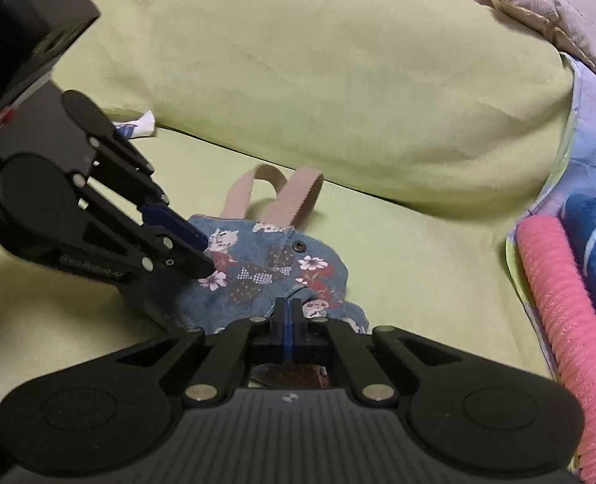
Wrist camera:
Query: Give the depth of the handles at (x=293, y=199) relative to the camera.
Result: About 30.7 cm from the camera.
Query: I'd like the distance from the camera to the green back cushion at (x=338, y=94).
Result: Looks like 42.9 cm.
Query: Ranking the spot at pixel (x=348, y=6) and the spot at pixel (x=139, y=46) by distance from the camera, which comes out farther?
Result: The farther one is the spot at pixel (x=139, y=46).
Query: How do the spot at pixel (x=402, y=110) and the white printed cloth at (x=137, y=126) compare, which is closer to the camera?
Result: The spot at pixel (x=402, y=110), I think.
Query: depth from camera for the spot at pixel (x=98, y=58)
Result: Around 53.7 cm.
